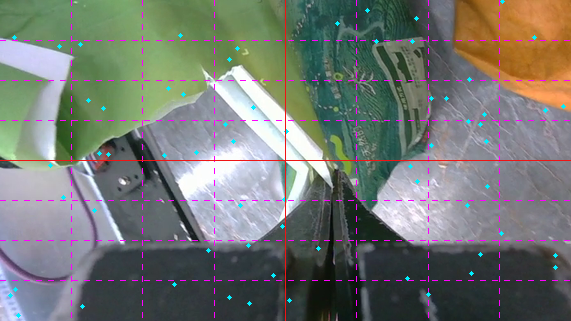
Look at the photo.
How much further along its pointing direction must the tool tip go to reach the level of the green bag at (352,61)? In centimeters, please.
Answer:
Roughly 6.9 cm.
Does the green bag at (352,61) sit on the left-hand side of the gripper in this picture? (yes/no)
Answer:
No.
